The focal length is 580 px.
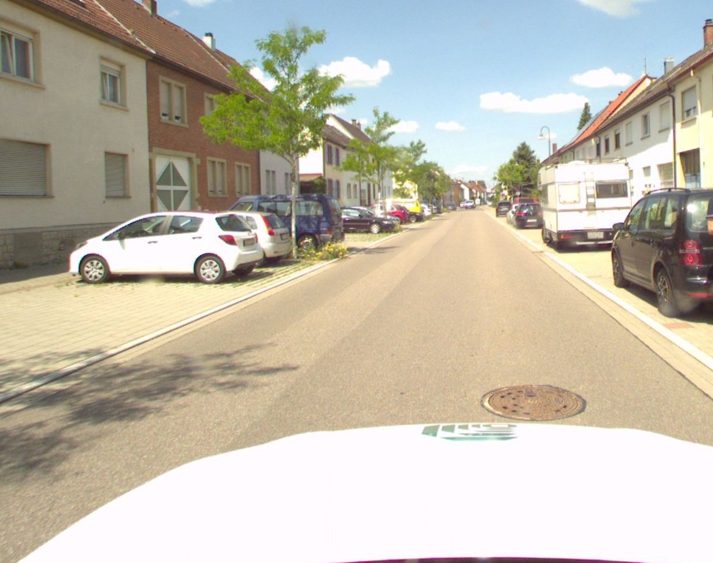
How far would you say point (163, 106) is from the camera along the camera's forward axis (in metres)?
24.3

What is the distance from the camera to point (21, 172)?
56.7 feet

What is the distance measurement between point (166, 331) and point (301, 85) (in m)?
11.4

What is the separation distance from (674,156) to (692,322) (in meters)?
22.0

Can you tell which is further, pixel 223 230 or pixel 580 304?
pixel 223 230

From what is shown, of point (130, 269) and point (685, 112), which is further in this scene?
point (685, 112)

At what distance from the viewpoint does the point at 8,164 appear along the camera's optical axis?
55.3 feet

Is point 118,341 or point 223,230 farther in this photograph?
point 223,230

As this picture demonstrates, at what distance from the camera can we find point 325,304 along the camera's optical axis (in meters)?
9.67

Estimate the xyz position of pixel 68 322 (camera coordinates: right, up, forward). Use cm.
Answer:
(-387, -50, 920)

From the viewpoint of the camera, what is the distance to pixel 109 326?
8.86 metres

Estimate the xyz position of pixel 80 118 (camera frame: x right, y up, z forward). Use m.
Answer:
(-8.24, 5.06, 19.33)

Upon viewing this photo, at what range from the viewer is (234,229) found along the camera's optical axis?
45.9ft

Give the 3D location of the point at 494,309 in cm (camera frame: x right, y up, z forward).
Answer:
(203, -40, 824)

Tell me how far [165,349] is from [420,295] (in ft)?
13.7

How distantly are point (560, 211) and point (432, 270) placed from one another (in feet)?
16.9

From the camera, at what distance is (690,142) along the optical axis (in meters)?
22.4

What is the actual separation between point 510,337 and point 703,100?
65.1ft

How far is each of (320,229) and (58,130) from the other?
7961mm

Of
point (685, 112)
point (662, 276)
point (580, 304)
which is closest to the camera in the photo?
point (662, 276)

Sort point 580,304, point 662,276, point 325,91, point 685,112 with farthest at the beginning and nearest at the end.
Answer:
1. point 685,112
2. point 325,91
3. point 580,304
4. point 662,276

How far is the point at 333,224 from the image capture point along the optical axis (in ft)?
64.2

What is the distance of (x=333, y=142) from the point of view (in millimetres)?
50590
